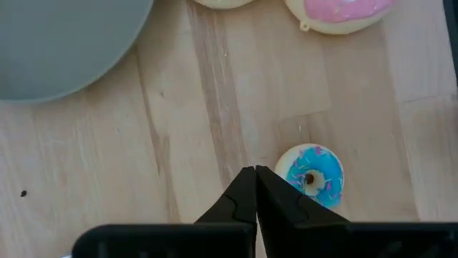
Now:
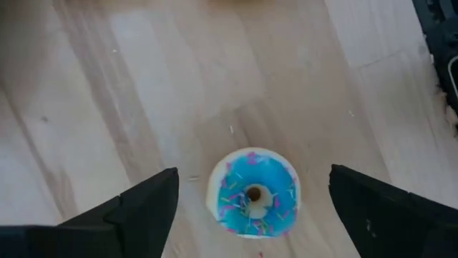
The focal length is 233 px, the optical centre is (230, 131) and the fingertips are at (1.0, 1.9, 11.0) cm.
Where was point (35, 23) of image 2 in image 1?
[172, 24]
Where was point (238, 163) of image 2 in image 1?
[308, 151]
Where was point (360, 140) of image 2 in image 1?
[394, 156]
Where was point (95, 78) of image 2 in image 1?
[206, 71]
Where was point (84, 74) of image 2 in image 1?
[198, 67]
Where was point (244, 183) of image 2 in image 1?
[309, 167]
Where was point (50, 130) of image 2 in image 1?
[164, 103]
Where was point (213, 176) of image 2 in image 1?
[283, 159]
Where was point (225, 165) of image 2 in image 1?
[298, 152]
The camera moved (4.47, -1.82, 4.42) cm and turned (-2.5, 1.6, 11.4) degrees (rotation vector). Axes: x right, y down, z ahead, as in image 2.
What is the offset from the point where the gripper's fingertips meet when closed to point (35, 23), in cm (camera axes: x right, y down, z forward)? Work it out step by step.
In image 1: (172, 24)
Lens distortion: small
Without the rotation = (172, 24) rotated by (2.5, -1.6, -11.4) degrees = (142, 25)
Disparity in x = 142 − 35 = 107 px
Pixels from centre = 142 − 230 = -88 px
Depth = (focal length × move right − pixels from centre × move ahead) ÷ disparity = (233 × 4.47 − (-88) × 4.42) ÷ 107 = (1041.51 − (-388.96)) ÷ 107 = 1430.47 ÷ 107 = 13.4 cm
Right of the camera ≈ -11.4 cm
Down from the camera ≈ -6.3 cm
From the fingertips = (right, down, depth) − fingertips = (-11.4, -6.3, 13.4) − (1.0, 1.9, 11.0) = (-12.4, -8.2, 2.4) cm
If I closed now, would that point be between the fingertips? no
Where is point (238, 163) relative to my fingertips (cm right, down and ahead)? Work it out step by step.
In image 1: (308, 151)
Lens distortion: small
Without the rotation = (308, 151) rotated by (2.5, -1.6, -11.4) degrees = (302, 126)
Disparity in x = 302 − 238 = 64 px
Pixels from centre = 302 − 230 = 72 px
Depth = (focal length × move right − pixels from centre × move ahead) ÷ disparity = (233 × 4.47 − 72 × 4.42) ÷ 64 = (1041.51 − 318.24) ÷ 64 = 723.27 ÷ 64 = 11.3 cm
Right of the camera = (x − centre x) × depth ÷ focal length = (238 − 230) × 11.3 ÷ 233 = 0.4 cm
Down from the camera = (y − centre y) × depth ÷ focal length = (163 − 131) × 11.3 ÷ 233 = 1.6 cm
From the fingertips = (right, down, depth) − fingertips = (0.4, 1.6, 11.3) − (1.0, 1.9, 11.0) = (-0.6, -0.3, 0.3) cm
If I closed now, would that point be between the fingertips? yes
